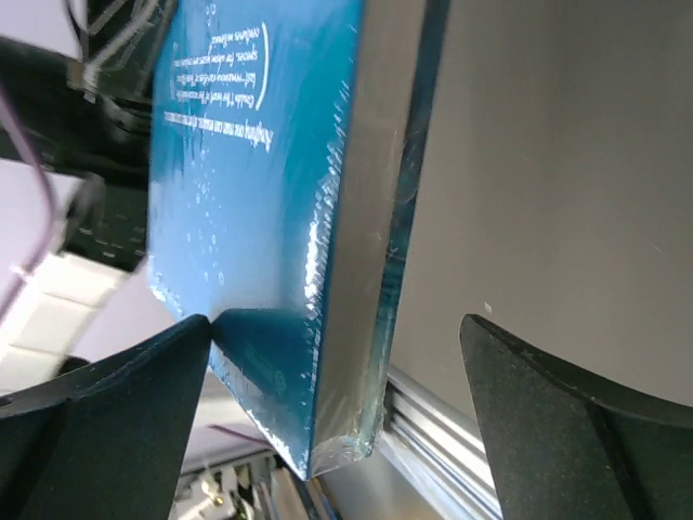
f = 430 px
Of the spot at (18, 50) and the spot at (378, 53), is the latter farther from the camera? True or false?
false
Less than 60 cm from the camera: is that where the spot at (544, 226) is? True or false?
true
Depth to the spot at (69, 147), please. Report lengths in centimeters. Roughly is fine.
approx. 27 cm
